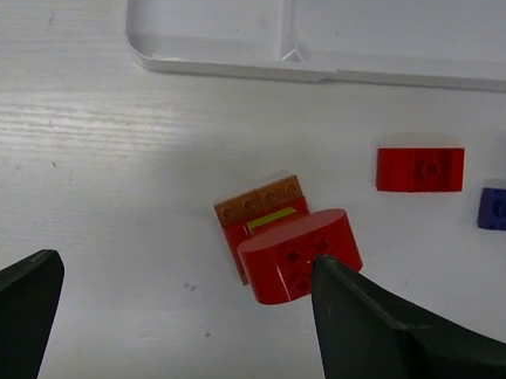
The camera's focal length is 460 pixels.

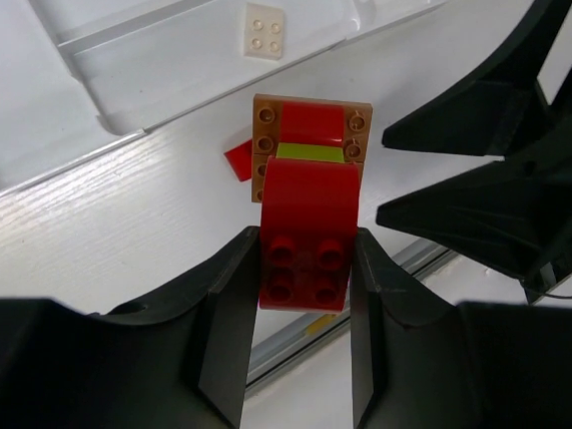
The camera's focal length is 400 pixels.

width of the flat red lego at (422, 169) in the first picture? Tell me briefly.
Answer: Around 3.2 centimetres across.
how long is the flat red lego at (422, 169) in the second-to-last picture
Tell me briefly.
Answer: around 6.0 centimetres
